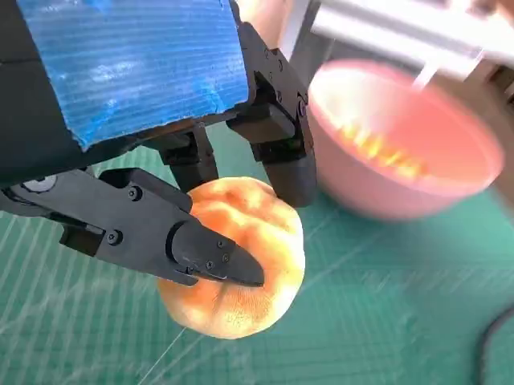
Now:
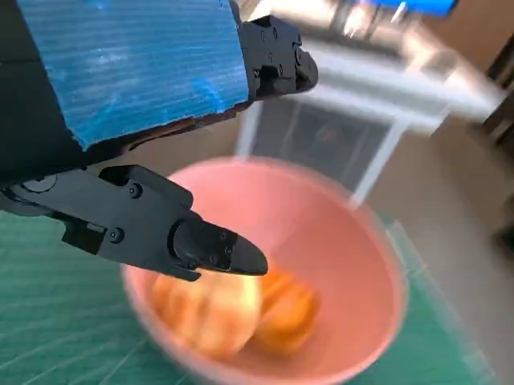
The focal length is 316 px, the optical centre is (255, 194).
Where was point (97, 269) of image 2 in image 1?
[243, 149]
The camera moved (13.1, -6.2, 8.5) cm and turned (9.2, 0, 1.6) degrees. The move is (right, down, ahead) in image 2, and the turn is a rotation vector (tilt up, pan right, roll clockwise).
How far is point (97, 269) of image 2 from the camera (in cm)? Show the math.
Match in image 1: (243, 149)
Lens distortion: small
Corrected for the turn = (243, 149) rotated by (-9.2, 0, -1.6) degrees = (243, 200)
Disparity in x = 243 - 97 = 146 px
Pixels from centre = 243 - 255 = -12 px
Depth = (focal length * move right - pixels from centre * move ahead) / disparity = (316 * 13.1 - (-12) * 8.5) / 146 = (4139.6 - (-102)) / 146 = 4241.6 / 146 = 29.1 cm
